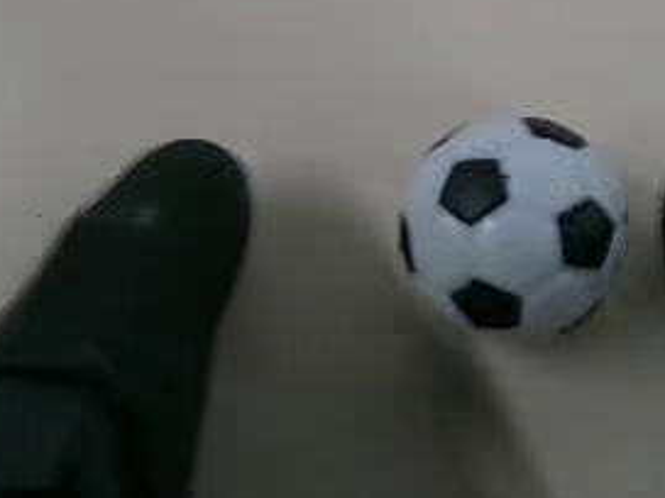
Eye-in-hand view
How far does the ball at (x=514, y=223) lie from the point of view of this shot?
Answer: It's about 8.8 centimetres away.
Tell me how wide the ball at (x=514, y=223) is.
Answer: Just about 2.2 centimetres.
